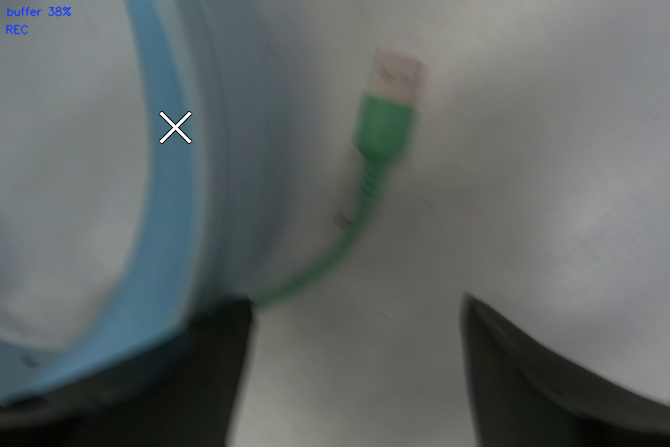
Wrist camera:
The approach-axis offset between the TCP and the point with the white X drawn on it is 13 millimeters.
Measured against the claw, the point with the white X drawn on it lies left.
